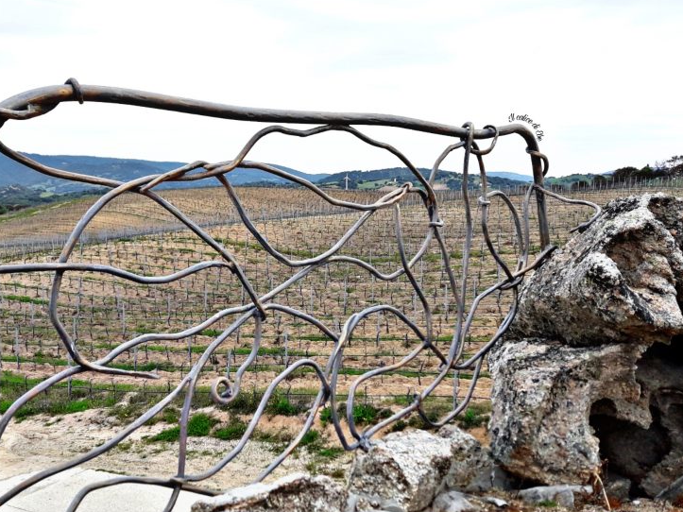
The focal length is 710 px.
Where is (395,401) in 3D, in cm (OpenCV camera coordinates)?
(76, 206, 996)

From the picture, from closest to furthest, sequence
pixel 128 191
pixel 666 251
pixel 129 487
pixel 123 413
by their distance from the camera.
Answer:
pixel 128 191, pixel 666 251, pixel 129 487, pixel 123 413

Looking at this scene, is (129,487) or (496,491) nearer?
(496,491)

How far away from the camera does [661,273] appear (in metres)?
4.07

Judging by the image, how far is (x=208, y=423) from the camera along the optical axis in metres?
9.25

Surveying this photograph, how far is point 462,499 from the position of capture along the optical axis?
354 centimetres

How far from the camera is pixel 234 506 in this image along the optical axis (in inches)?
109

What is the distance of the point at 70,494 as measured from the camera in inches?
245

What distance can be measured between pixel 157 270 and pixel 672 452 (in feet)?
81.2

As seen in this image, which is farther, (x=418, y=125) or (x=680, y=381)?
(x=680, y=381)

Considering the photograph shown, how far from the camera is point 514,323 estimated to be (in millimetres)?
4534

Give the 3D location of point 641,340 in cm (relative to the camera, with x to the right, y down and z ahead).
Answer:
(164, 47, 398)

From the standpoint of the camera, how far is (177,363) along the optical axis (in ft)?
50.1

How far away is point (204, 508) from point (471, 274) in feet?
67.2

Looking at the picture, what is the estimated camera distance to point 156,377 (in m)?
2.44

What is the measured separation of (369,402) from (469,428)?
2926 mm

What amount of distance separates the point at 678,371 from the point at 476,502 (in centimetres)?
168

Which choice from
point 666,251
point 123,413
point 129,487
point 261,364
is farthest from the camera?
point 261,364

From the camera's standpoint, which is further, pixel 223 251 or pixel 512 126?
pixel 512 126

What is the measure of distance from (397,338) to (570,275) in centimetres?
1159

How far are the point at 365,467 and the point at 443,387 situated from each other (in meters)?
7.43

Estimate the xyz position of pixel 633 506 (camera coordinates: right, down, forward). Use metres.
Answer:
(1.44, 1.24, 3.54)

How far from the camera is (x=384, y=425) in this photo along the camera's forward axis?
3.59 m
